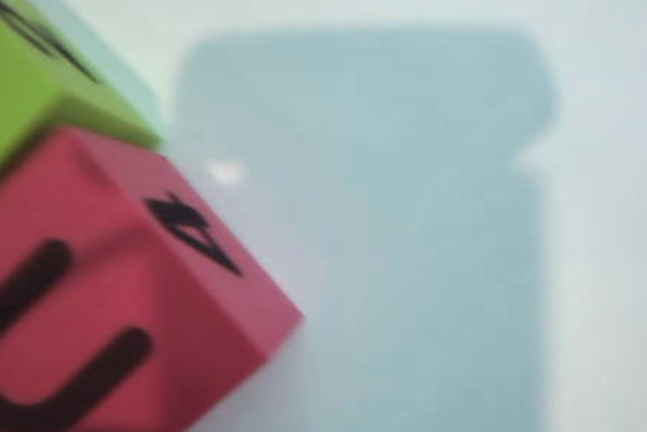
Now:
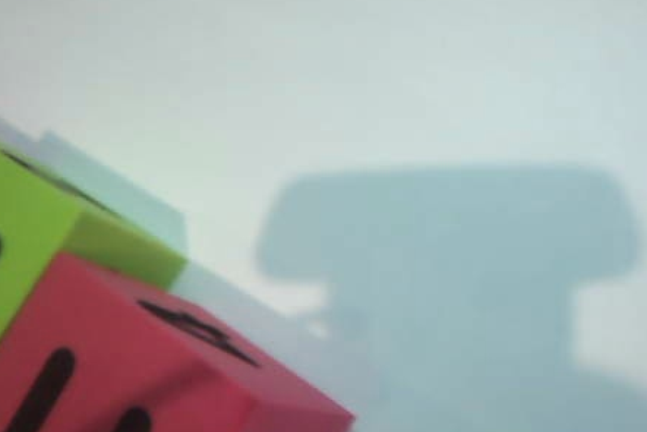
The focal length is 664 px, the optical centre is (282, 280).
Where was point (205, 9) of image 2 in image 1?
out of view
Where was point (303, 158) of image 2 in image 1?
out of view
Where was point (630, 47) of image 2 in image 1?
out of view
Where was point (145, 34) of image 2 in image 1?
out of view
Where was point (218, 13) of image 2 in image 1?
out of view
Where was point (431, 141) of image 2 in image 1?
out of view
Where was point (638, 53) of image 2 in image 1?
out of view
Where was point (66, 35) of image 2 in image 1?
out of view
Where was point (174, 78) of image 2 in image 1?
out of view
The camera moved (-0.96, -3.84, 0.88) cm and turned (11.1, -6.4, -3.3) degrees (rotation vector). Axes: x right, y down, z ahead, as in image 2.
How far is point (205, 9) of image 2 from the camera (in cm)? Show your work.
Same point in image 1: out of view, so can't triangulate
Depth by eye ≈ 17.9 cm
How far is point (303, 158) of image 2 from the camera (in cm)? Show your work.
Same point in image 1: out of view, so can't triangulate
Depth by eye ≈ 16.4 cm
